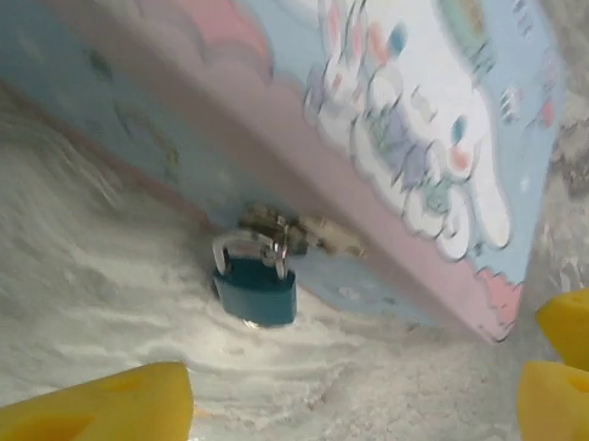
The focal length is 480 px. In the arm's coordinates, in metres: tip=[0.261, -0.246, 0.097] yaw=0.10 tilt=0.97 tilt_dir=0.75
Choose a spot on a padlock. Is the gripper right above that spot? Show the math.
Padlock: pixel (256, 282)
Going straight down, the gripper lands at: (153, 337)
Gap right in the image ≈ 0.019 m
Gap up in the image ≈ 0.016 m
Image right, in the arm's axes = (cos(yaw), sin(yaw)) = (cos(0.10), sin(0.10)) = (0.995, 0.100)
Image up, in the arm's axes = (-sin(yaw), cos(yaw)) = (-0.100, 0.995)
Move = gap right × image right + gap up × image up = 0.019 × (0.995, 0.100) + 0.016 × (-0.100, 0.995) = (0.017, 0.018) m
New position = tip + move = (0.261, -0.246) + (0.017, 0.018) = (0.278, -0.228) m
Length of the move = √(0.017² + 0.018²) = 0.025 m
Lined up (within 0.02 m)? 0.025 ≥ 0.02, so no
